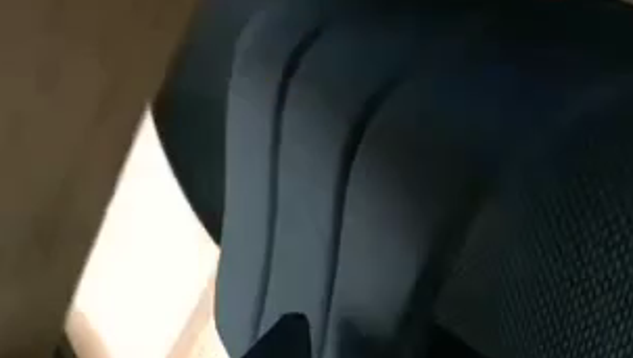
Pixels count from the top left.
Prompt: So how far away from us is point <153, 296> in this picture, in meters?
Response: I'd say 0.289 meters.

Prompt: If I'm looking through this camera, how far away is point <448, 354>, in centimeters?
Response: Its depth is about 8.5 centimeters.

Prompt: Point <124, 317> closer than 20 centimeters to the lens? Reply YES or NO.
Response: NO.

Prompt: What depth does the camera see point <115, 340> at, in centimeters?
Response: Its depth is about 31.7 centimeters.

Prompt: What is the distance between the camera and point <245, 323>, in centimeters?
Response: Point <245, 323> sits about 13.1 centimeters away.

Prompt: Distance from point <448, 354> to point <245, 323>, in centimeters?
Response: 5.5 centimeters or so.

